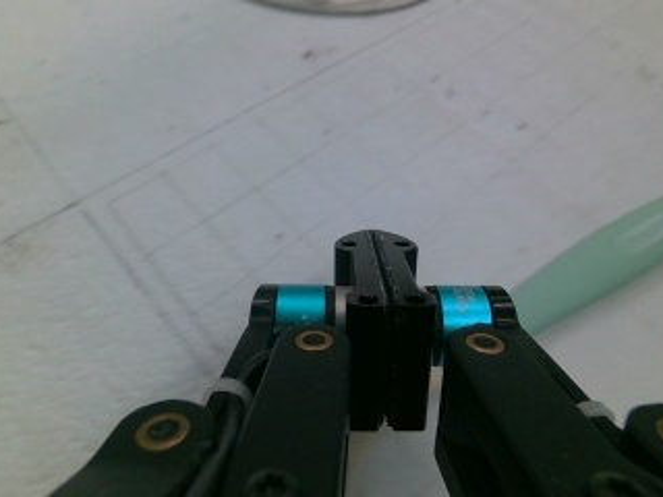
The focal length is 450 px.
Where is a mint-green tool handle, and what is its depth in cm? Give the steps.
Position in the image: (628, 247)
Opposite edges: (597, 230), (627, 280)
Apparent size = sqrt((627 - 597)^2 + (280 - 230)^2) = 58 px
Real size: about 1.8 cm
Distance = focal length * real size / apparent size = 450 * 1.8 / 58 = 14.0 cm
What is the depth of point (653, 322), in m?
0.132
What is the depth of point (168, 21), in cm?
18.9
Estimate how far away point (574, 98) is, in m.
0.184
